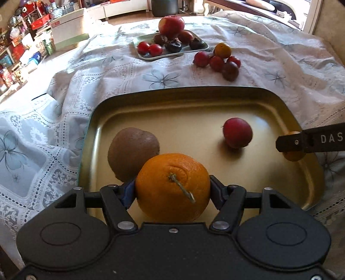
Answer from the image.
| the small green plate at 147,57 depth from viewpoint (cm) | 35 |
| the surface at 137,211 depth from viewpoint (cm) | 17 |
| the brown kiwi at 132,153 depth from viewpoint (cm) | 17 |
